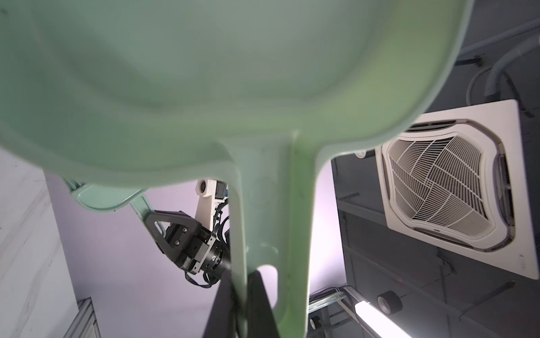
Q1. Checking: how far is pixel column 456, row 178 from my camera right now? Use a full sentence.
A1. The distance from the camera to pixel column 456, row 178 is 62.2 in.

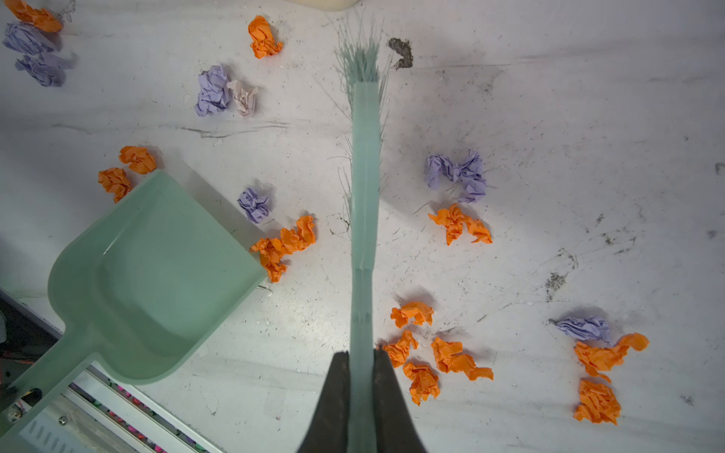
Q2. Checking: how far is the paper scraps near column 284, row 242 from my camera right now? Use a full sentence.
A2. The distance from the camera to the paper scraps near column 284, row 242 is 9.7 in.

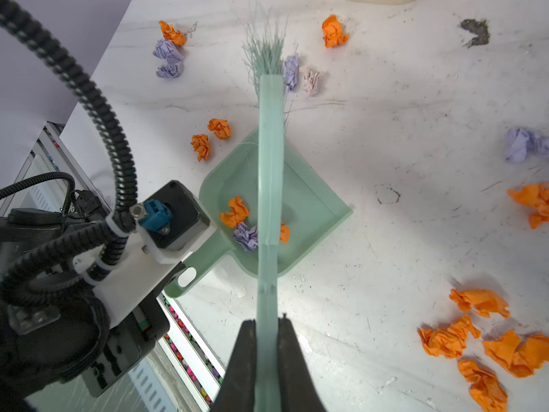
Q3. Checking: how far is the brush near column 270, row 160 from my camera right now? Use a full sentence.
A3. The distance from the camera to the brush near column 270, row 160 is 3.6 in.

